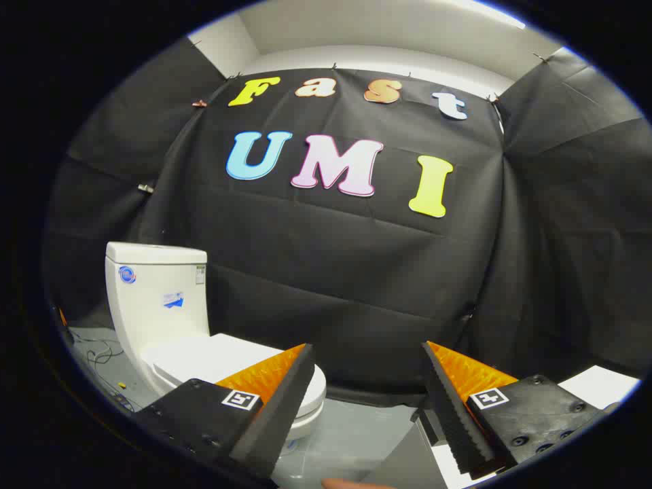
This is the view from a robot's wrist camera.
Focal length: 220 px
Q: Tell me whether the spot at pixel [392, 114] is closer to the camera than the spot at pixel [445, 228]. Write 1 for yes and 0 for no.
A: 0
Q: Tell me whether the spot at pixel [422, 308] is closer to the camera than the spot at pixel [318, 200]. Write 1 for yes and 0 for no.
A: 1
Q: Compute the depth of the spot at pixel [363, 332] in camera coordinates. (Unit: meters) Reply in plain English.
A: It's about 0.765 metres away.
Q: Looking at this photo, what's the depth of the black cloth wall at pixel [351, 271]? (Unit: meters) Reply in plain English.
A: Maybe 0.806 metres.
